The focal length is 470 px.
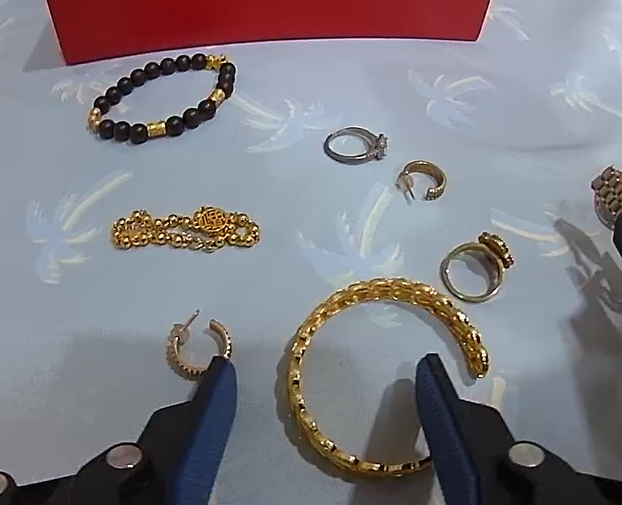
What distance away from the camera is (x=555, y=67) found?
0.243m

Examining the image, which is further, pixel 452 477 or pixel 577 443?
pixel 577 443

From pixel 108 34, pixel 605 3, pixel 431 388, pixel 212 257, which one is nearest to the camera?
pixel 431 388

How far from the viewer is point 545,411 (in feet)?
0.409

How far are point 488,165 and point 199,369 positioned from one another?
13.9 centimetres

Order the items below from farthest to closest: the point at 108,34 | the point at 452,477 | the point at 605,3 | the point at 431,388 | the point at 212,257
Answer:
the point at 605,3 > the point at 108,34 > the point at 212,257 > the point at 431,388 > the point at 452,477

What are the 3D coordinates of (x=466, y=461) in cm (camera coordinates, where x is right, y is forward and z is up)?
(2.9, 7.8, -3.9)

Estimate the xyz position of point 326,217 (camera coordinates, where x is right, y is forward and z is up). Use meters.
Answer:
(0.005, 0.165, 0.012)

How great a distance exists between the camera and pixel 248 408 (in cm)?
12.4

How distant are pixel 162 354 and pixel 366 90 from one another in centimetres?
15.0

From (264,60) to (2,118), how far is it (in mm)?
139

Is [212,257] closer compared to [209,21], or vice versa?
[212,257]

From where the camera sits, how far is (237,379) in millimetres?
124

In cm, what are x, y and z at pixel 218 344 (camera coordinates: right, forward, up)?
(-2.7, 13.5, -2.7)

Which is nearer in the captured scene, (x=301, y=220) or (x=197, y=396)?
(x=197, y=396)

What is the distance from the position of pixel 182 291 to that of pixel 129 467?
7.5 centimetres

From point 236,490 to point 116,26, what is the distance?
218mm

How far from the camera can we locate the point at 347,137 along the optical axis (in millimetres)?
190

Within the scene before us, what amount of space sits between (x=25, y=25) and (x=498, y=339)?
1.099 feet

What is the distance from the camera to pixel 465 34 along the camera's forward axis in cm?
24.6

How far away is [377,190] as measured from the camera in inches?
6.82

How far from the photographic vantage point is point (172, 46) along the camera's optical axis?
22.6 centimetres

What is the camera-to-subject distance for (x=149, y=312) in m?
0.139
